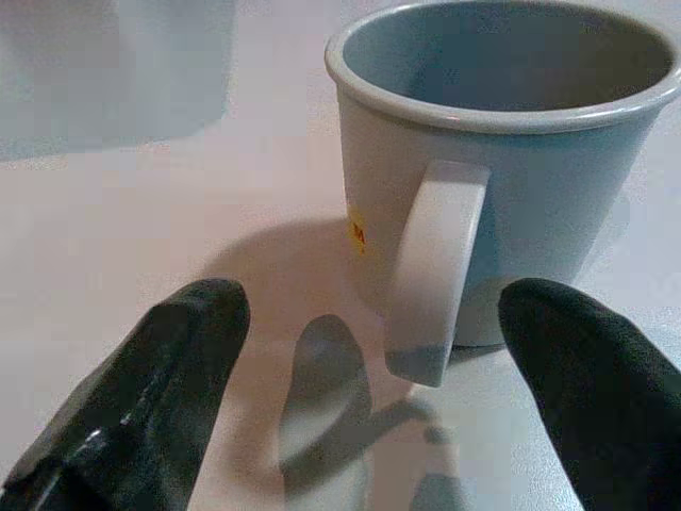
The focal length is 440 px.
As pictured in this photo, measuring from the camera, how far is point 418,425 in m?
0.125

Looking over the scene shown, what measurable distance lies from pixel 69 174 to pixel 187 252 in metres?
0.100

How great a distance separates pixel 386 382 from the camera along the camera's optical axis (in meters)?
0.135

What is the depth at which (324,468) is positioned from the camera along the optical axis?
119 millimetres

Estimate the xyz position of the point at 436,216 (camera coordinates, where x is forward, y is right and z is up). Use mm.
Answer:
(86, 18, 7)

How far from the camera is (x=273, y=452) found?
12.3 centimetres

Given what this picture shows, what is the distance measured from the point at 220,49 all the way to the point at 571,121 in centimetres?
30.2

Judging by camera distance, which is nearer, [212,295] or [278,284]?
[212,295]

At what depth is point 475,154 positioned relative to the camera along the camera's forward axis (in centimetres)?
9.1

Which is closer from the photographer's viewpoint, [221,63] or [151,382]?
[151,382]

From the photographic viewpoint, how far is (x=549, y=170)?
0.093 metres

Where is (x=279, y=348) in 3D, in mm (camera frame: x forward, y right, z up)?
(146, -22, -32)

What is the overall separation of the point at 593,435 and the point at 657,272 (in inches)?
4.58

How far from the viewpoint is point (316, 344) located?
0.146 meters

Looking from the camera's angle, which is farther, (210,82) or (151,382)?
(210,82)

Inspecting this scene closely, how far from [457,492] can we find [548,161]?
85 millimetres

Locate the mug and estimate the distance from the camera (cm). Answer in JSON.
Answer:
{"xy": [500, 181], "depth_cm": 9.4}

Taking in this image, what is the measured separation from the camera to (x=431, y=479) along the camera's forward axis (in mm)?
115
